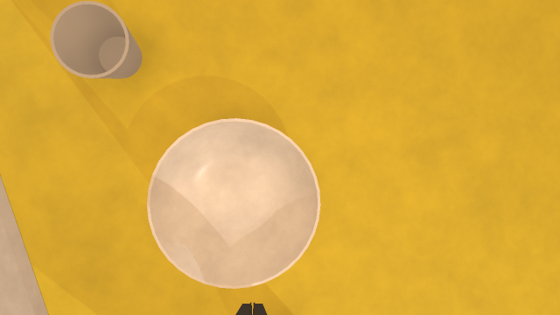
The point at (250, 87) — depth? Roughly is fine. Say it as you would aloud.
seventeen inches
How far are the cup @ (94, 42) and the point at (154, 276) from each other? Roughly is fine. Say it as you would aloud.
eleven inches
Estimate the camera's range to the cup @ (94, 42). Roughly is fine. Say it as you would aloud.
sixteen inches
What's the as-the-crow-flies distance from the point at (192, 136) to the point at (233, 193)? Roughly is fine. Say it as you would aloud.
four inches
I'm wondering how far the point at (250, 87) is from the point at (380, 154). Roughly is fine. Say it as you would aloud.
seven inches
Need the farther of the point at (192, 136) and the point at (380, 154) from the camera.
the point at (380, 154)
